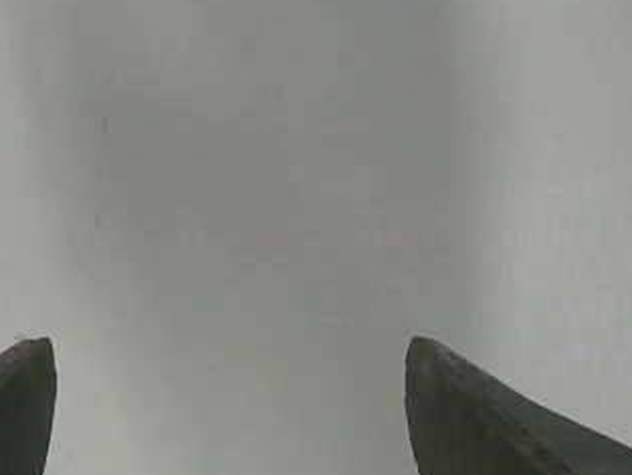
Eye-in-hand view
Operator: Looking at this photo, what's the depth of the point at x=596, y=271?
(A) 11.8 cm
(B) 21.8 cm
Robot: (B)
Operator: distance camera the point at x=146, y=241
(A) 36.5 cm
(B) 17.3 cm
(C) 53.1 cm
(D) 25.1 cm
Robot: (D)
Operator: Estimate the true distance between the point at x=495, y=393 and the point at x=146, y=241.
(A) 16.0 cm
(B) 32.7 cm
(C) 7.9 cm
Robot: (A)
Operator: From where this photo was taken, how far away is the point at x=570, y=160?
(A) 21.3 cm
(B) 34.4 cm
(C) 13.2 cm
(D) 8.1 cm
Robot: (A)
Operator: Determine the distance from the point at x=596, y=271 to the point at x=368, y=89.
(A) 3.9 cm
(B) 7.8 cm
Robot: (B)
